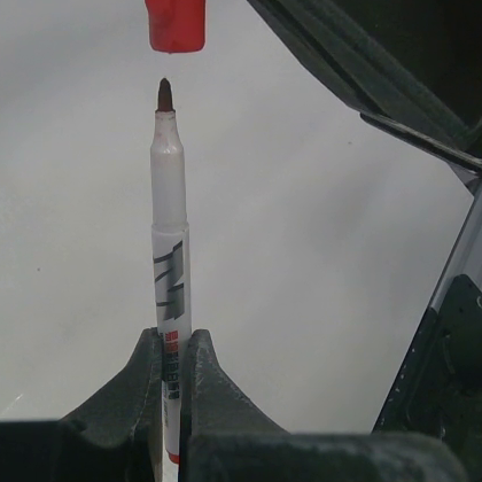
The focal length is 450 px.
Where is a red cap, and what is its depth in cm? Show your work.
Pixel: (177, 7)
Endpoints: (149, 18), (204, 18)
Span in the image = 204 - 149 = 55 px
Physical span ~ 1.0 cm
Depth = focal length * physical span / span in the image = 450 * 1.0 / 55 = 8.2 cm
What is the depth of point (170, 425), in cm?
11.0
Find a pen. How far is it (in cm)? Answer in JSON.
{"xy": [171, 272], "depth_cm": 12.0}
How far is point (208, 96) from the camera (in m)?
0.391
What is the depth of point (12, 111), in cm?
29.6
